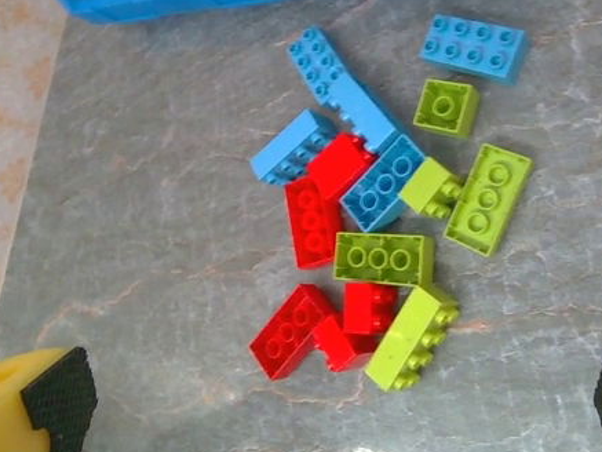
If a banner gradually covered the image from the bottom up, which of the small light blue brick at 463,46 or the lime green brick at 493,188 would be hidden first?
The lime green brick.

Taking x to grow rightward, would the offset dx = x_object - x_centre for the longer lime brick at 393,259 be negative or positive?
Positive.

Suppose the photo is turned upside down. Does the longer lime brick at 393,259 end up nearer the top than the lime green brick at 493,188?
Yes.

Explaining to a person looking back at the camera: is the longer lime brick at 393,259 on their right or left relative to the lime green brick at 493,188?
Right.

Sliding the small light blue brick at 463,46 straight sideways out of the frame, which way is the longer trip, left or right?
Left.

In top-left-origin pixel coordinates, is the y of the longer lime brick at 393,259 minus the y of the small light blue brick at 463,46 negative or positive?
Positive.

